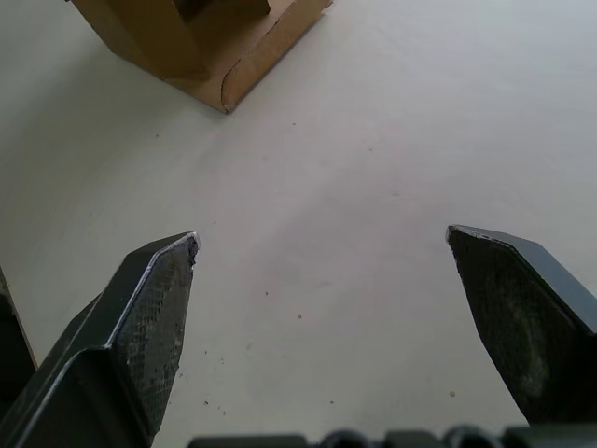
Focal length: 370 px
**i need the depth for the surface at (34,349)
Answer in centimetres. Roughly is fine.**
16 centimetres

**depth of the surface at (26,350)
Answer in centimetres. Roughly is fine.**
16 centimetres

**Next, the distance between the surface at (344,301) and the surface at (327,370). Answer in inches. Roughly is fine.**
1 inch

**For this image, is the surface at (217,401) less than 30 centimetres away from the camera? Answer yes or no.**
yes

